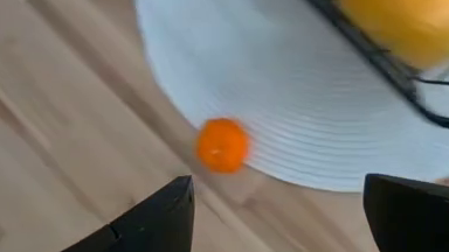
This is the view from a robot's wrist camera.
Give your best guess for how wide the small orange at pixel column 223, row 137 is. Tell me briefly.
Probably around 0.039 metres.
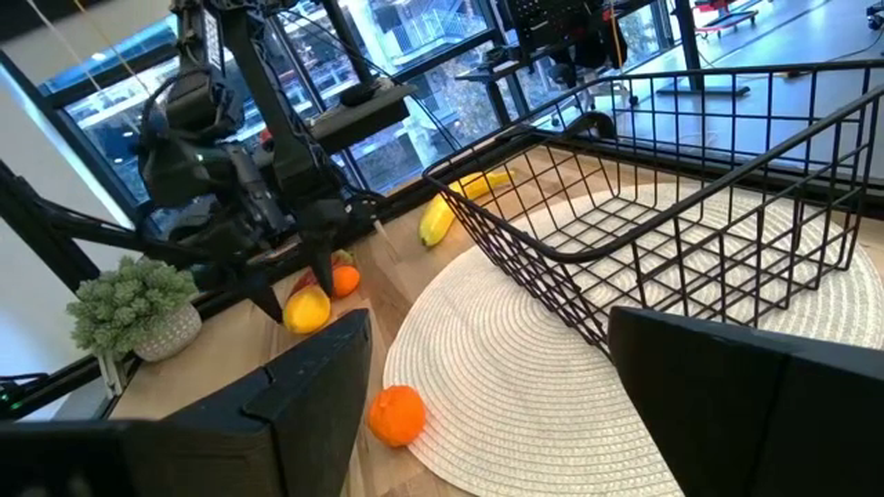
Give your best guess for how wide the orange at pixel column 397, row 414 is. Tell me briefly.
Probably around 0.040 metres.
